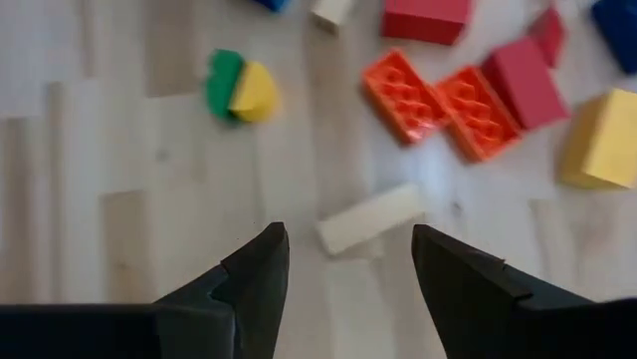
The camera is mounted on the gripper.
**To tow the yellow brick @ 600,139 toward the nearer side edge of the picture, do you pull it left?
[1] no
[2] yes**
[1]

**In a mirrored copy of this image, which would be further left, the yellow brick @ 600,139 or the tan wooden block @ 370,219?
[1] the yellow brick
[2] the tan wooden block**
[1]

**Which word wrongly describes where the red brick @ 523,69 is relative to the tan wooden block @ 370,219, left or right?
[1] right
[2] left**
[2]

**Moving sideways at a steady speed, the red brick @ 523,69 would exit the picture slowest by heading which way, right or left?
[1] left
[2] right**
[1]

**Ranking the objects by how close they appear to the image's bottom edge, closest first, does the yellow brick @ 600,139 rank above the tan wooden block @ 370,219?
[1] no
[2] yes**
[1]

